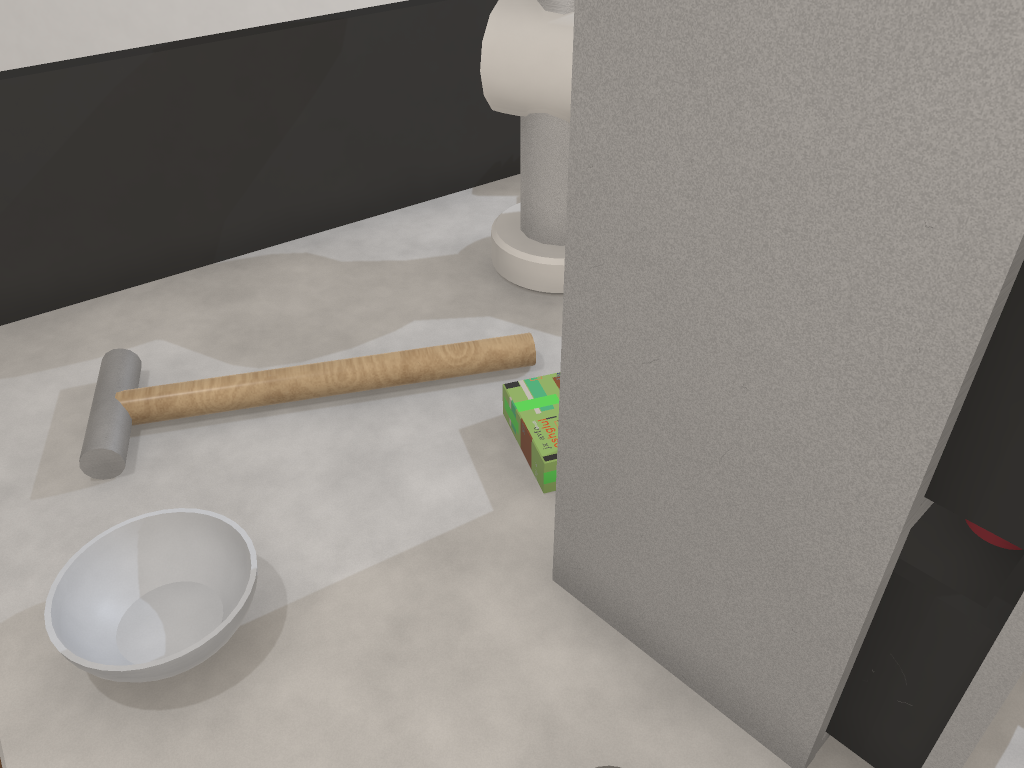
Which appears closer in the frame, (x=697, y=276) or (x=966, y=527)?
(x=697, y=276)

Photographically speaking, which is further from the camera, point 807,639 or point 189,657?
point 189,657

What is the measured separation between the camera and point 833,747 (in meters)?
0.409

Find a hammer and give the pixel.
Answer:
(270, 388)

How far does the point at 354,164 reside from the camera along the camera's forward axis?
79.5 cm

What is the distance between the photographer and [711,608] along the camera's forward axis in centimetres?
39.1

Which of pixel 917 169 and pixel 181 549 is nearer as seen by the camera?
pixel 917 169

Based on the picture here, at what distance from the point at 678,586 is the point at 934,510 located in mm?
204

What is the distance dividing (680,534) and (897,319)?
157 mm

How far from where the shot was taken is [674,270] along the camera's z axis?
12.45 inches

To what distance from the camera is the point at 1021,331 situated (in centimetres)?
25.4

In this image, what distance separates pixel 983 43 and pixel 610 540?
0.913 feet

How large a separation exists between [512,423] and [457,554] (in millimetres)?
112

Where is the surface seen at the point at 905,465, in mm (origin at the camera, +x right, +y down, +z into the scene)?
(129, 27, 281)

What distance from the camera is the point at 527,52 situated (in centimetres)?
62.3

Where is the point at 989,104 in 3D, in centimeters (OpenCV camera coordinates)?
(12.0, -7.0, 21.5)

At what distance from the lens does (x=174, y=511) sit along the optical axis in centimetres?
47.9

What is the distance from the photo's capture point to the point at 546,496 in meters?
0.539
